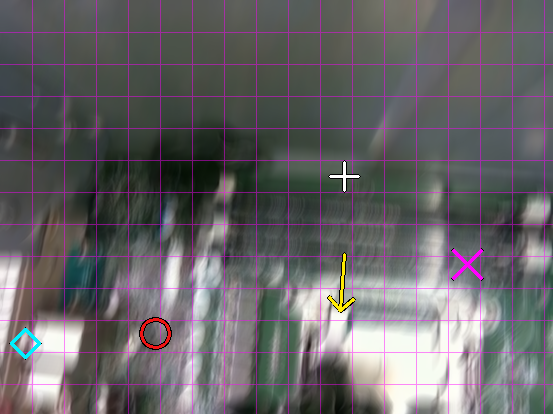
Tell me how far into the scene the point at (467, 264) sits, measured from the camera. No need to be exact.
0.20 m.
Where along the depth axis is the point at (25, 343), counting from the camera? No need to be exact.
0.19 m, roughly.
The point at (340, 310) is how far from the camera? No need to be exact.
0.18 m or so.
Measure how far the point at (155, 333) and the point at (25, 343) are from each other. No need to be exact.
~0.07 m
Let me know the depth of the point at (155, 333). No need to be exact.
0.21 m.
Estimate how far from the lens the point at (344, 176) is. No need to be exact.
Somewhere near 0.21 m.
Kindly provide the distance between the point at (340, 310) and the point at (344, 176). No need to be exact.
About 0.08 m.
